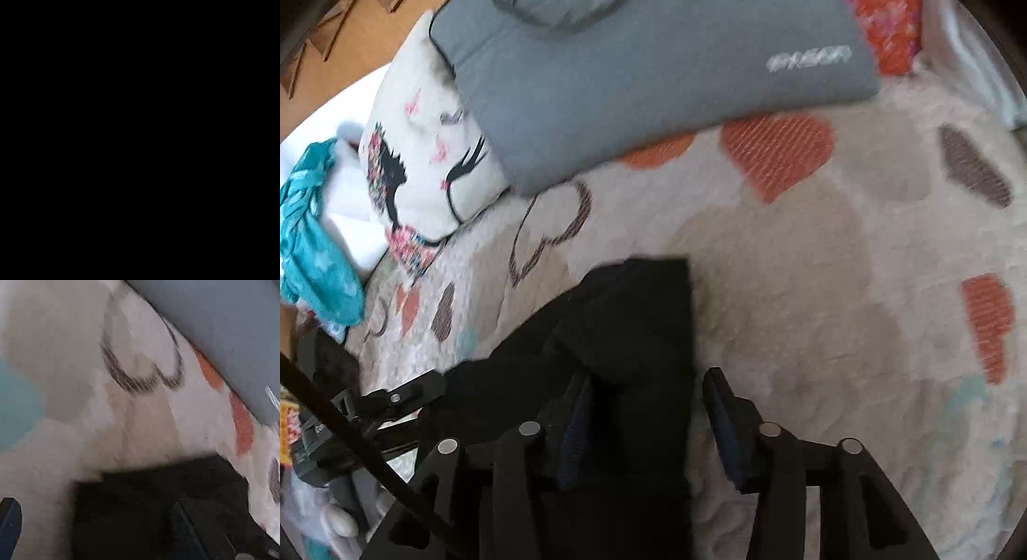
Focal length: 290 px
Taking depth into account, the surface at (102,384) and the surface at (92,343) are 31 millimeters apart.
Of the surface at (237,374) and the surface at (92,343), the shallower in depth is the surface at (92,343).
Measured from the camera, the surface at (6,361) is 140 millimeters away.
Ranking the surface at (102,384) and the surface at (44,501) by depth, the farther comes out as the surface at (102,384).
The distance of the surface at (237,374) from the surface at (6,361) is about 298 millimeters.
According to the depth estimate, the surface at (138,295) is 253 millimeters from the camera.
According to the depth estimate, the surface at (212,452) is 284 millimeters from the camera.
